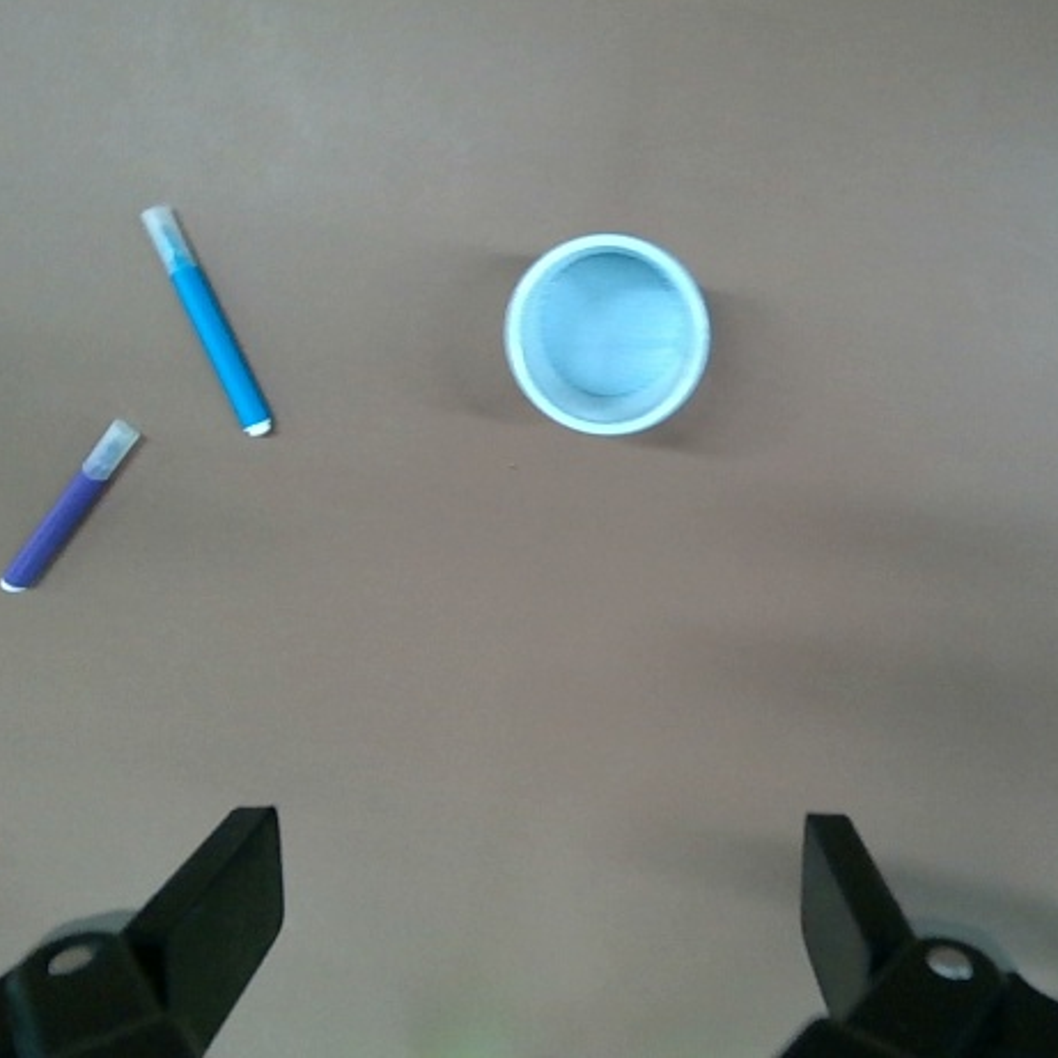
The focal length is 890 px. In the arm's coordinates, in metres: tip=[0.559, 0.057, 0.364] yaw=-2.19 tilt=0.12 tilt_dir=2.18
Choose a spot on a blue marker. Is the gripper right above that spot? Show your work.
Blue marker: at (196, 294)
Where the gripper would land: (611, 470)
Offset right in the image ≈ -0.231 m
Offset up in the image ≈ 0.103 m
Image right, in the arm's axes = (cos(yaw), sin(yaw)) = (cos(-2.19), sin(-2.19)) = (-0.580, -0.814)
Image up, in the arm's axes = (-sin(yaw), cos(yaw)) = (0.814, -0.580)
Move = offset right × image right + offset up × image up = -0.231 × (-0.580, -0.814) + 0.103 × (0.814, -0.580) = (0.218, 0.128) m
New position = tip + move = (0.559, 0.057) + (0.218, 0.128) = (0.777, 0.185) m
Length of the move = √(0.218² + 0.128²) = 0.253 m
Lined up (within 0.02 m)? 0.253 ≥ 0.02, so no
